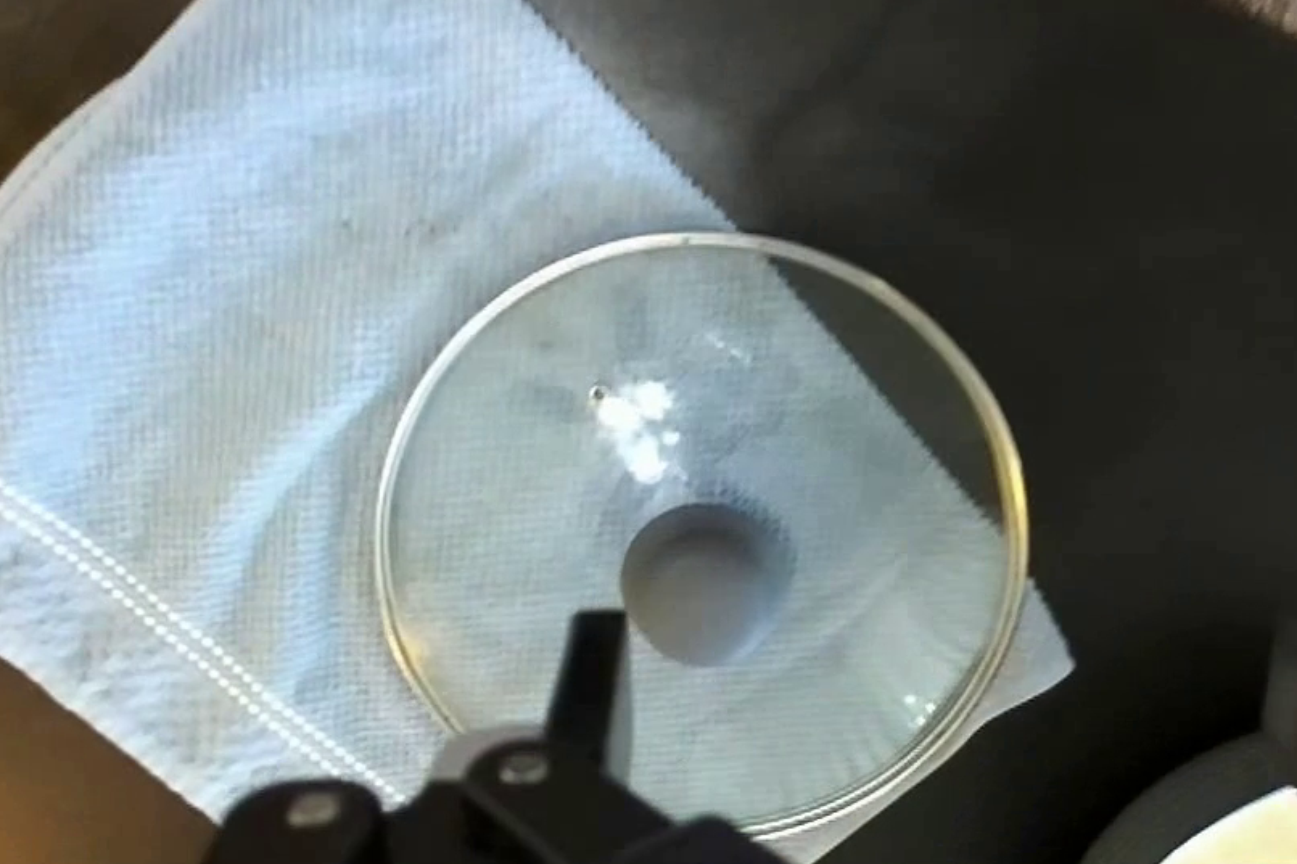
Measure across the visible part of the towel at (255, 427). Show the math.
Real size ≈ 33.6 cm
Opposite edges: (45, 687), (565, 47)
Size in the image = sqrt((565 - 45)^2 + (687 - 47)^2) = 825 px
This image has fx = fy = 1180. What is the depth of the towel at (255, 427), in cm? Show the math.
Distance = focal length * real size / size in the image = 1180 * 33.6 / 825 = 48.1 cm
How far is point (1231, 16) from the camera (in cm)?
44.1
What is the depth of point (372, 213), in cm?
45.2
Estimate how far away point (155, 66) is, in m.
0.434
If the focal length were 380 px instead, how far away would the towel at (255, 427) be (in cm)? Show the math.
Distance = focal length * real size / size in the image = 380 * 33.6 / 825 = 15.5 cm
